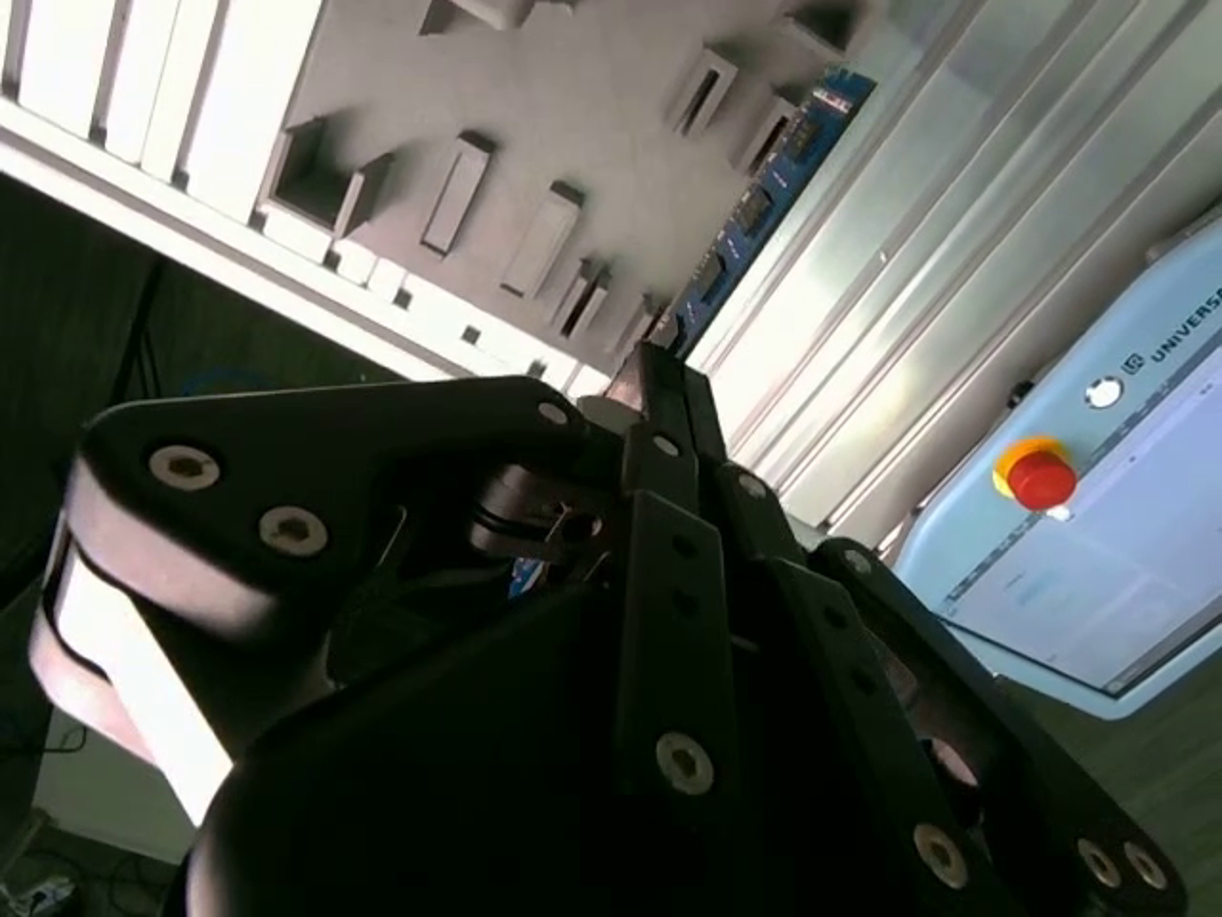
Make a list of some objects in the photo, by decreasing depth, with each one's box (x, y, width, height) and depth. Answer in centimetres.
light blue tablet controller: [895, 220, 327, 498]; 44.1 cm
gray fixture board: [288, 0, 541, 371]; 33.8 cm
blue RAM stick: [649, 67, 225, 292]; 15.6 cm

